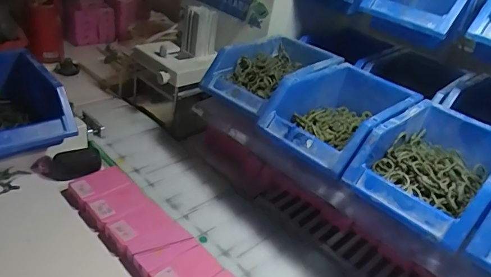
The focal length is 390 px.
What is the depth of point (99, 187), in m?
0.513
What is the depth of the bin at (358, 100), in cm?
50.0
